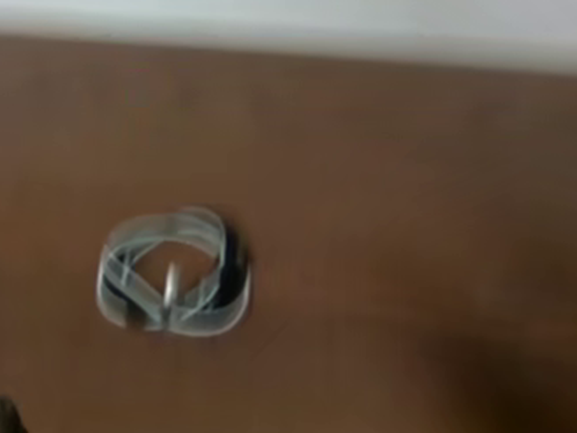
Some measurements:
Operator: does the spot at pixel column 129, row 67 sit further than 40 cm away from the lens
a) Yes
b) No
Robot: a
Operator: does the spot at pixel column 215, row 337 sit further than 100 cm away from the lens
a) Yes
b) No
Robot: b
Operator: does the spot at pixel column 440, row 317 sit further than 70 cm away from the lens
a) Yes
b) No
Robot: b
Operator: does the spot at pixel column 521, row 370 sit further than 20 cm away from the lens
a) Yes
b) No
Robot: a
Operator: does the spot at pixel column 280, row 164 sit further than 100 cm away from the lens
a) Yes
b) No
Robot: b
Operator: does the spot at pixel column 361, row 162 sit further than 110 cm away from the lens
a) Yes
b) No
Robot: b
